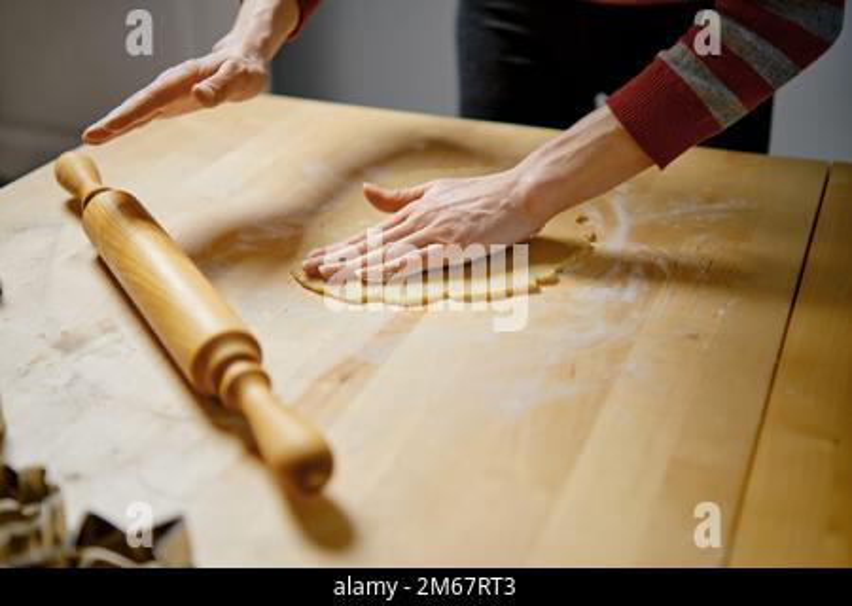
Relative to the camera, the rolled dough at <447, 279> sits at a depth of 1.255 meters.
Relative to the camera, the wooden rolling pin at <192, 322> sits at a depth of 1.095 meters.
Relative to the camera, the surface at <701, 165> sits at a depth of 1.450 meters.
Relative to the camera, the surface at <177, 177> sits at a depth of 1.442 meters.
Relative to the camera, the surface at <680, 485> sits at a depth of 1.028 meters.
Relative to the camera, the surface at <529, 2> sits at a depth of 1.539 meters.
